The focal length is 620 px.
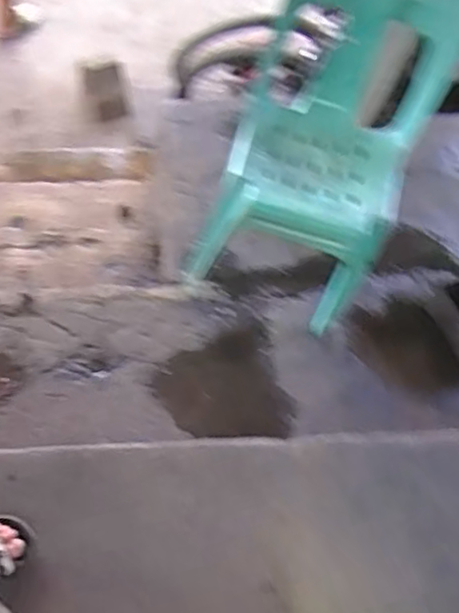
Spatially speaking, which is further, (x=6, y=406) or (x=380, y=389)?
(x=380, y=389)

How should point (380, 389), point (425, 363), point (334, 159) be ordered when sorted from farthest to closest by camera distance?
point (425, 363) > point (380, 389) > point (334, 159)

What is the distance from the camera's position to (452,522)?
4.497ft

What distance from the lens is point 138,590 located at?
1243mm

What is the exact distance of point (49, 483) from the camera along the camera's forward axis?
4.166 ft

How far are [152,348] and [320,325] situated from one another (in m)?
0.481

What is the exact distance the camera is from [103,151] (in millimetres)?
2750

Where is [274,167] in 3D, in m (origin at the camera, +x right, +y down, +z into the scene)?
(0.096, -0.338, 1.538)

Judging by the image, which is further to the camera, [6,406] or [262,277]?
[262,277]

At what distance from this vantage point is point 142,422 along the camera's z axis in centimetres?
162.5

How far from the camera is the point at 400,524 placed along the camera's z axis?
4.444ft

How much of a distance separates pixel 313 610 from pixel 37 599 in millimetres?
554

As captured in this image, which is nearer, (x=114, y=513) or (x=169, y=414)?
(x=114, y=513)

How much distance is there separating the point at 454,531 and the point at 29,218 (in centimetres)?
174.1

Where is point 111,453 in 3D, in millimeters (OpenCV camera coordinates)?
(-266, 321, 1335)

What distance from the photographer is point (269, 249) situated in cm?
191.2

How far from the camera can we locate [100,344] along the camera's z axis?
5.573ft

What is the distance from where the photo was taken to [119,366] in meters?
1.680

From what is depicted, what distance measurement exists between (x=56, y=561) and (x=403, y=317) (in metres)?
1.225

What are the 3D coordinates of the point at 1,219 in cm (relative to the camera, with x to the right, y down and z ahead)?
(-89.3, -33.9, 228.5)

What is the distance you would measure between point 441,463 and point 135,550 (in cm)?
67.8

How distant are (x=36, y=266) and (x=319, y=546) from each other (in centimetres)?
123.5

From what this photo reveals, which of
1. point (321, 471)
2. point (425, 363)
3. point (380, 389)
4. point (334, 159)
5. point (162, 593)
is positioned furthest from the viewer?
point (425, 363)
